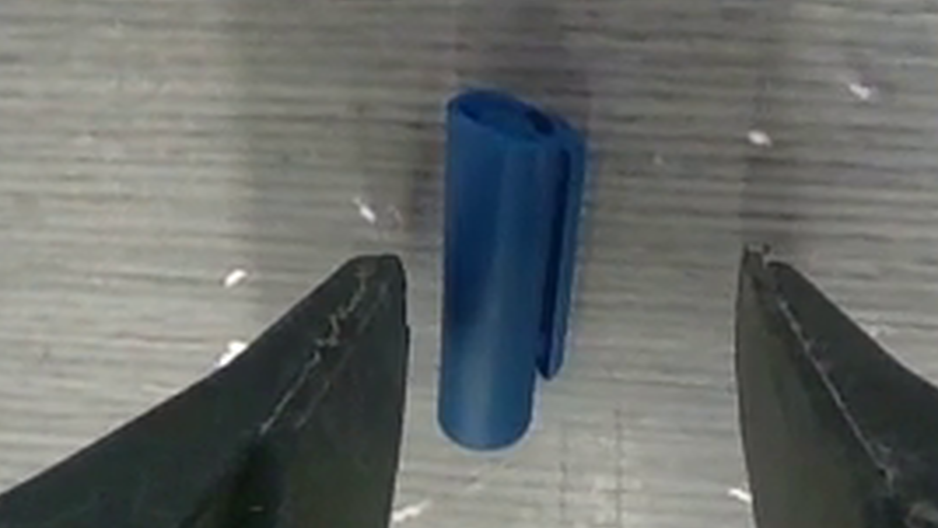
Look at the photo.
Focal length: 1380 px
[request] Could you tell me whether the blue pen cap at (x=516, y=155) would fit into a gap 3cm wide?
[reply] Yep
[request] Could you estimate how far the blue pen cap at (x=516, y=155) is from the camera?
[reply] From where the picture was taken, the blue pen cap at (x=516, y=155) is about 14.2cm away.
